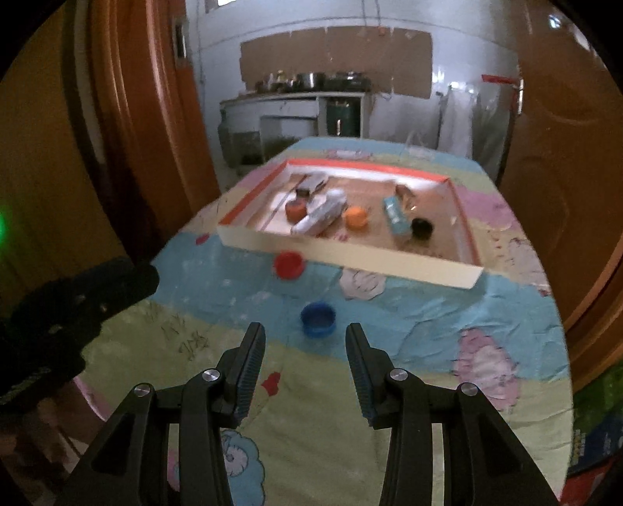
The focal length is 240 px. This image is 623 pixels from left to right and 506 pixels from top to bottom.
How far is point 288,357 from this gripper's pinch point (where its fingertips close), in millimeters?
69

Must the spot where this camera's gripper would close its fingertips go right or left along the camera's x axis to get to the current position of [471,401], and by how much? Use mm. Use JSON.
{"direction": "right", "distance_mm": 54}

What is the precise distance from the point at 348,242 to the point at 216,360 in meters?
0.19

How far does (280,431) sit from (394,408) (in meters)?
0.11

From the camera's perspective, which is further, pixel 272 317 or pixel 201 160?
pixel 201 160

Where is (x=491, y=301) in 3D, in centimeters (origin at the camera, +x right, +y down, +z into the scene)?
(19.5, 3.7, 19.8)

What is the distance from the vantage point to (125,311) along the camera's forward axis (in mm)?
222

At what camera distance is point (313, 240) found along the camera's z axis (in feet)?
0.79

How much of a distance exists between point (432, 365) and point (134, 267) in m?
0.22

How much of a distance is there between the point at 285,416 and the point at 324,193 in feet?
1.04

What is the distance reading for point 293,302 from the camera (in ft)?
0.74

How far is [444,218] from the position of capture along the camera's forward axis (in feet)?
0.99

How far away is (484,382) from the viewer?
0.14m

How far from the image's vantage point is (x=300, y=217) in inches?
12.73

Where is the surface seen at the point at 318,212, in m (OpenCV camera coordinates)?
(0.014, -0.067, 0.292)

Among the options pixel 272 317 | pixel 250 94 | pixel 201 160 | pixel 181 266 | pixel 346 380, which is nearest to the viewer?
pixel 346 380

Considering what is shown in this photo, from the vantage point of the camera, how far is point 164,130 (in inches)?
10.21

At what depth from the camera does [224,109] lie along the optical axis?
5.522ft

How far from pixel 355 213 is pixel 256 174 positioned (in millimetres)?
263

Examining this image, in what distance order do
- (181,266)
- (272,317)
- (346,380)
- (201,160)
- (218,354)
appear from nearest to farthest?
(346,380)
(218,354)
(272,317)
(181,266)
(201,160)

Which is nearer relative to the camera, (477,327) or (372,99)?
(477,327)

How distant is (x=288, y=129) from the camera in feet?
6.31

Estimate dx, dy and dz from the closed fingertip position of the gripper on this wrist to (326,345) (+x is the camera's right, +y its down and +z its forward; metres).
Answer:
(0.015, 0.029, 0.061)

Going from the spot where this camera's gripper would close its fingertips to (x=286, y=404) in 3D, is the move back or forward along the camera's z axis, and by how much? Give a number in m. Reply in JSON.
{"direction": "forward", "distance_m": 0.027}

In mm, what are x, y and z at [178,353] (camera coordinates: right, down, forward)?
(-119, 80, 188)

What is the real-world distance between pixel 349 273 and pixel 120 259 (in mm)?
210

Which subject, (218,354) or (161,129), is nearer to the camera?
(218,354)
